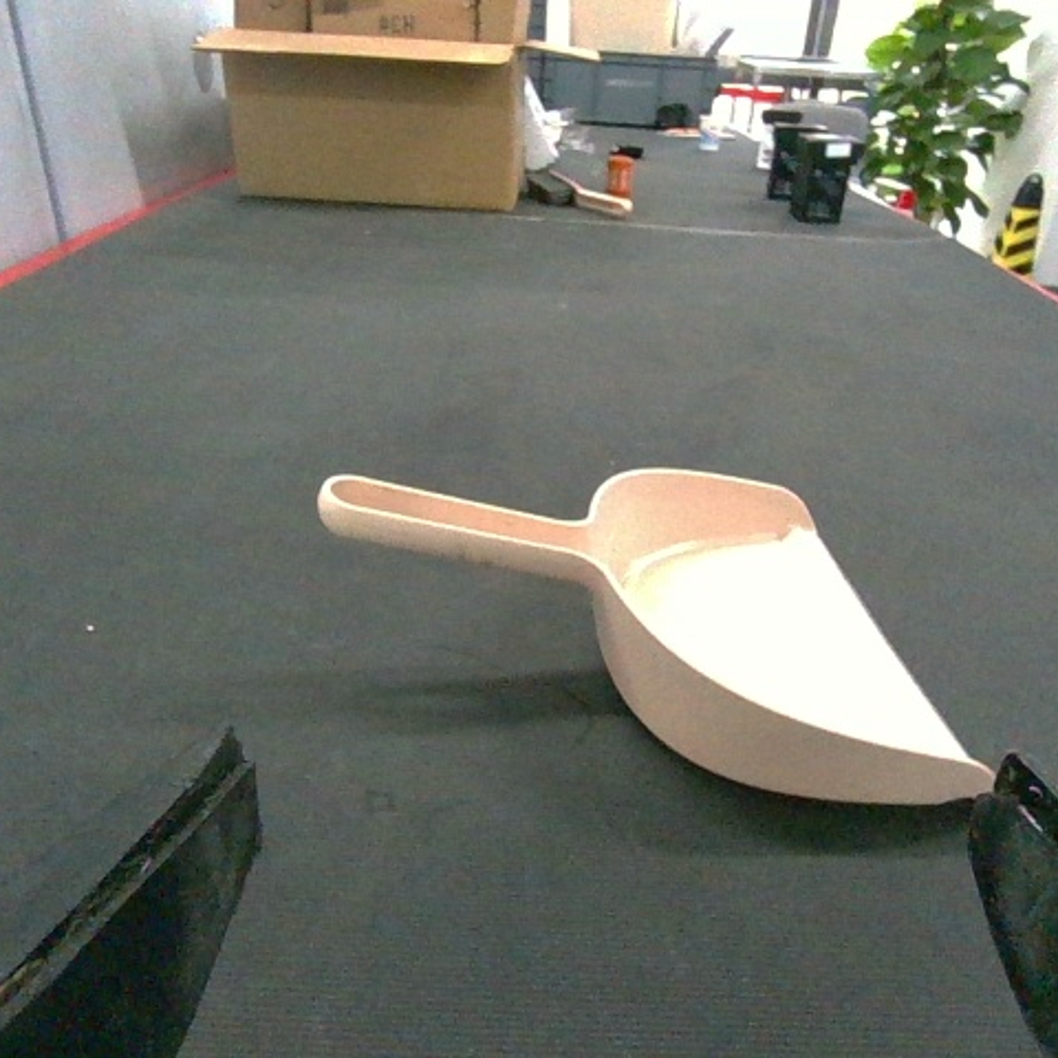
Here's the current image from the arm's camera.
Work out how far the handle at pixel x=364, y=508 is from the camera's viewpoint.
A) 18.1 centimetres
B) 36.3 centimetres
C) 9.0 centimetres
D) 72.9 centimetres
B) 36.3 centimetres
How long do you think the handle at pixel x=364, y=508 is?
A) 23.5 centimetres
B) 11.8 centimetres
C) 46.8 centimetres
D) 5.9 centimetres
B) 11.8 centimetres
